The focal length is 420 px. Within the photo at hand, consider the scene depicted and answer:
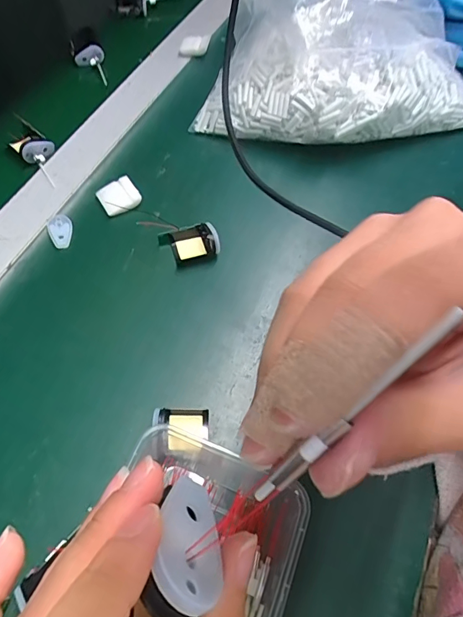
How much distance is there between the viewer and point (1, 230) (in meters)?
0.387

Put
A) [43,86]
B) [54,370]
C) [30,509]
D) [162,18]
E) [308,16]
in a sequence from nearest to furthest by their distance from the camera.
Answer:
[30,509] < [54,370] < [308,16] < [43,86] < [162,18]

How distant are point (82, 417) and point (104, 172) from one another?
249mm

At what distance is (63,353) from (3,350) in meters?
0.047

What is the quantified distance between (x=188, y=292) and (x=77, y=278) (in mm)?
100

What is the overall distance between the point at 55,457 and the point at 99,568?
0.797 ft

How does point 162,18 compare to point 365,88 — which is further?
point 162,18

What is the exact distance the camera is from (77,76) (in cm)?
52.2

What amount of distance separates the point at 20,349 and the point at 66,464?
101mm

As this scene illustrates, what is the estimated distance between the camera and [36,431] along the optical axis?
30.9 centimetres

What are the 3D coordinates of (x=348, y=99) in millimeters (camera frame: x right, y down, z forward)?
(115, -206, 416)

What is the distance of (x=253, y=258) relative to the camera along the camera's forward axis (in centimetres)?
39.2

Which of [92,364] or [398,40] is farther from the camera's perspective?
[398,40]

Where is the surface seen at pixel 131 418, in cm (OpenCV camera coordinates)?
(-7.8, 8.5, 32.1)

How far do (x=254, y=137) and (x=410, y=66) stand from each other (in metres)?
0.177

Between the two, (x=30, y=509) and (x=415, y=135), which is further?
(x=415, y=135)

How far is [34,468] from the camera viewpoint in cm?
29.5

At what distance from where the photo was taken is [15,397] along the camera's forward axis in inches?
12.55

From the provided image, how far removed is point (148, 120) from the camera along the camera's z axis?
469 mm

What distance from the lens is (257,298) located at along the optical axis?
378 mm

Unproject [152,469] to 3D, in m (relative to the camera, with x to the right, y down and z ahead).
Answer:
(-0.022, 0.044, 0.113)

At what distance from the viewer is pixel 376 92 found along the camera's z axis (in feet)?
1.420

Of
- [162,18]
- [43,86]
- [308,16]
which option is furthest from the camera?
[162,18]
